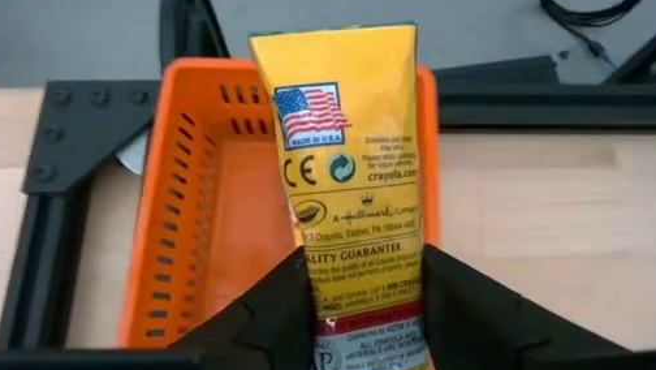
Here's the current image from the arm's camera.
Query: Need the farther of point (578, 149) and point (573, 331) from the camera.
Result: point (578, 149)
Query: What's the camera depth reading for point (12, 246) (cm)? Roughly is fine. Digits only.
Result: 22
Query: distance camera point (87, 344)
Give it in cm. Roughly is fine. Digits only.
Result: 20
Query: Determine whether point (491, 293) or point (629, 3) is closer to the camera.
Result: point (491, 293)
Query: Estimate the distance between the camera and point (379, 259). Give it in cm. Roughly is fine. Digits only.
Result: 9
